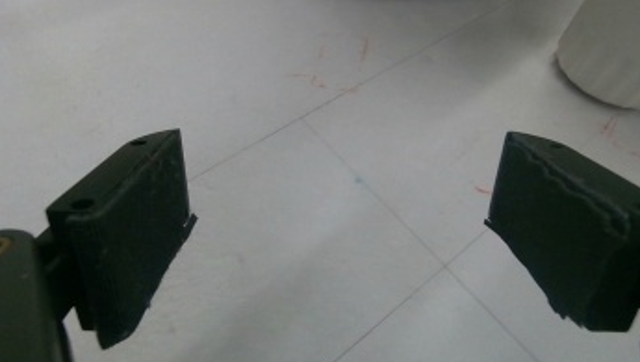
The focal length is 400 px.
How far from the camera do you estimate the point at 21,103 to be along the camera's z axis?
185 mm

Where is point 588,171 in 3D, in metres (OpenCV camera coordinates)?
(0.053, -0.002, 0.080)

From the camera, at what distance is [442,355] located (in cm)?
13.7

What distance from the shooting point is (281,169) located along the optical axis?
0.17 meters

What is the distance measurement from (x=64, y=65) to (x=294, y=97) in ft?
0.38

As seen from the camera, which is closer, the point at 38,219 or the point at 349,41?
the point at 38,219

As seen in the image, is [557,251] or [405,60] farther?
[405,60]

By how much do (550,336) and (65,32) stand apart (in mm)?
266

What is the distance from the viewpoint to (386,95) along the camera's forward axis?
0.665 feet

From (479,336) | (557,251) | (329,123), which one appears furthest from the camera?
(329,123)

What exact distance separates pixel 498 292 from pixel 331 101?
0.11 meters

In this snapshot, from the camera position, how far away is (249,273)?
0.15 meters

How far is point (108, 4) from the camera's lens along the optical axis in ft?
0.75

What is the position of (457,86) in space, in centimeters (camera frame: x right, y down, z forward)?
(7.0, -4.9, 20.9)

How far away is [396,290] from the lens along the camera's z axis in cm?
14.9

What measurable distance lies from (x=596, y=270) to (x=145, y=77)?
0.650 feet

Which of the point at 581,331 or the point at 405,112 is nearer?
the point at 581,331

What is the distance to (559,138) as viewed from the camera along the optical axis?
0.639ft

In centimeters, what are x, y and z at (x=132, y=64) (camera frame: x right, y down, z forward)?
(-9.5, -5.9, 20.4)

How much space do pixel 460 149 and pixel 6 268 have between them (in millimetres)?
172

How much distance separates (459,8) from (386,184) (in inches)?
5.42

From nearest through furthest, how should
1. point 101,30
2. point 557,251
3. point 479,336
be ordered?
point 557,251 → point 479,336 → point 101,30

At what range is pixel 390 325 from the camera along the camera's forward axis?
0.464ft
